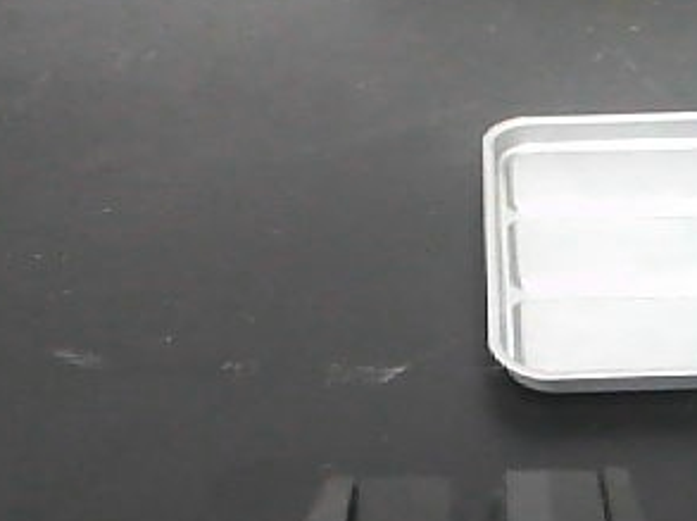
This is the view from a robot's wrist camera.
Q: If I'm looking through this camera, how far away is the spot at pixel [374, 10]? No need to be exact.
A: 56 centimeters
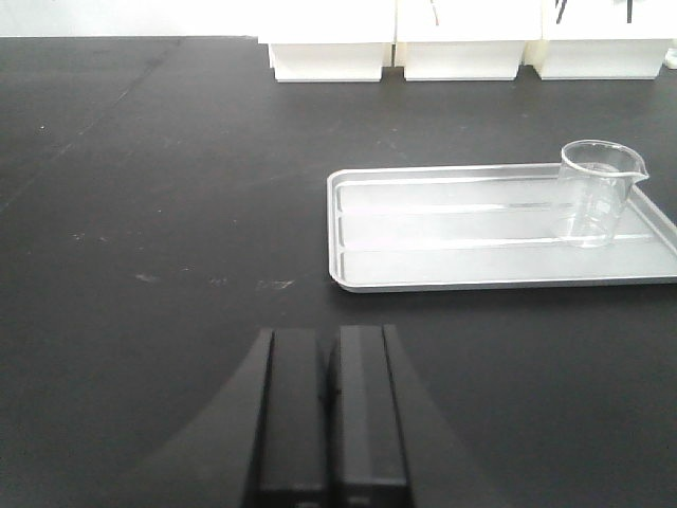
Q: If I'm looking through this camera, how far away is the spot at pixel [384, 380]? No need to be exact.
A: 10 centimeters
